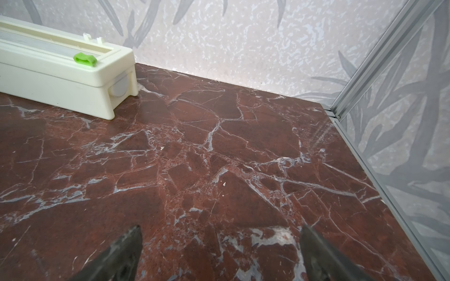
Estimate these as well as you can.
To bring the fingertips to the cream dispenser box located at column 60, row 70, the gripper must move 8.0 inches left, 2.9 inches up and 6.0 inches forward.
